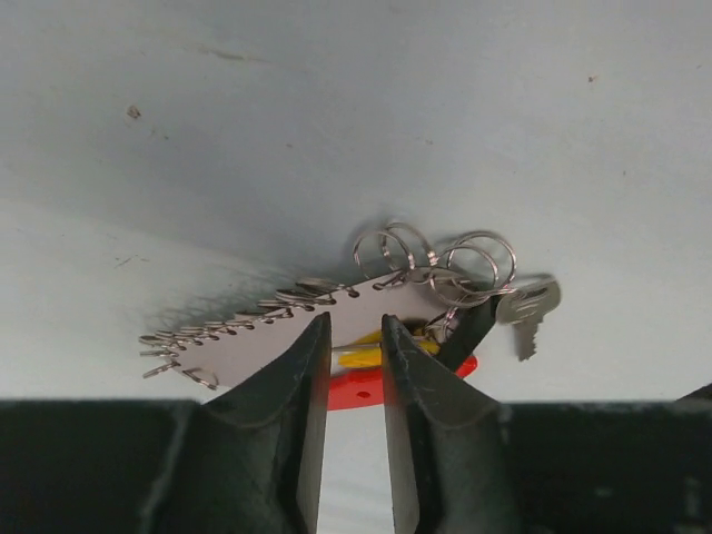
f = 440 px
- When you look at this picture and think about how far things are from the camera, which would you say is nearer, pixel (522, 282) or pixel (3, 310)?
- pixel (522, 282)
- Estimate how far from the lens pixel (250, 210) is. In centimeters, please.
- 14.9 centimeters
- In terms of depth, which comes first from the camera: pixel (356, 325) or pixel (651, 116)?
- pixel (651, 116)
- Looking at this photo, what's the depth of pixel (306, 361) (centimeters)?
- 12.2 centimeters
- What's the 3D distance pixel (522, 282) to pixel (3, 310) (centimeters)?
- 24.1 centimeters
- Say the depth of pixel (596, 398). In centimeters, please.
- 21.1 centimeters
